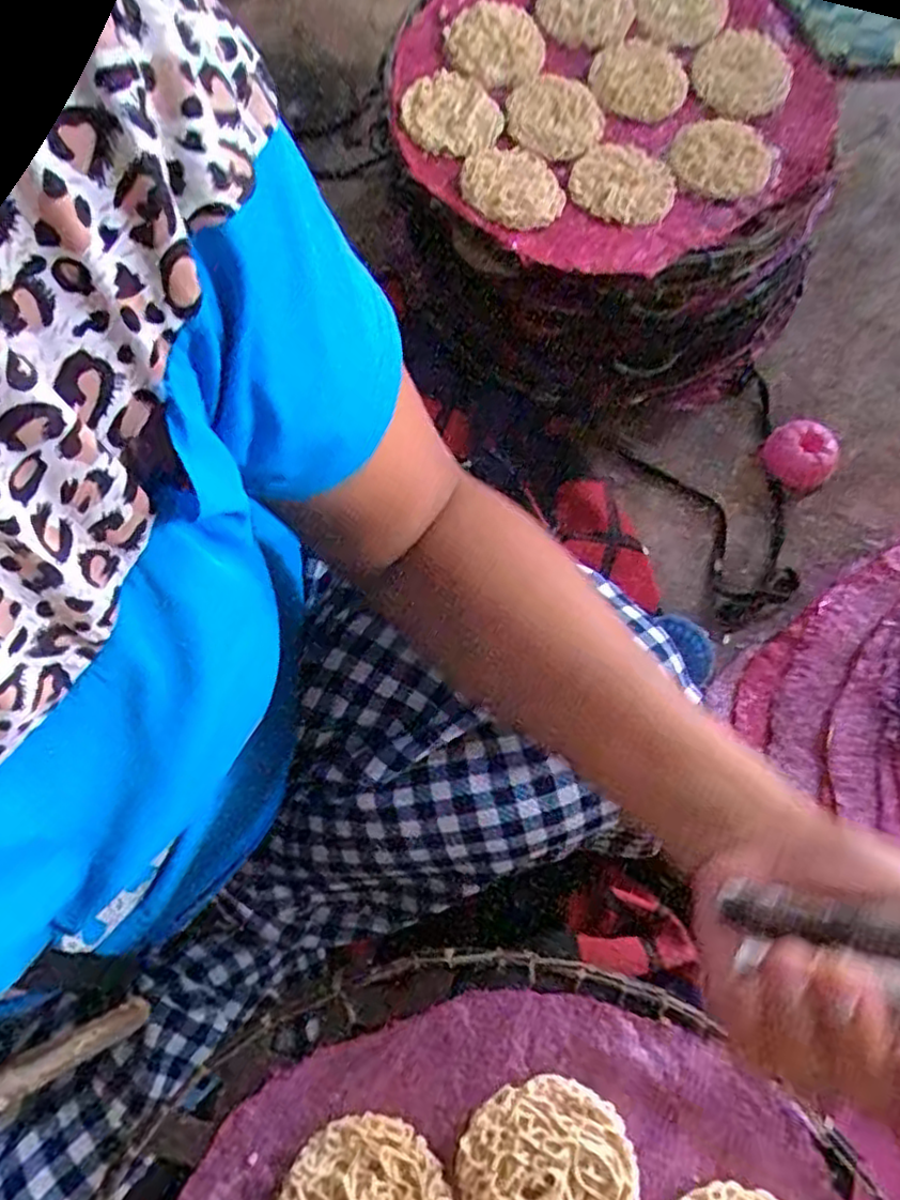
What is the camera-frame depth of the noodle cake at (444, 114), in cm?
54.6
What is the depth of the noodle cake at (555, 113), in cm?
55.5
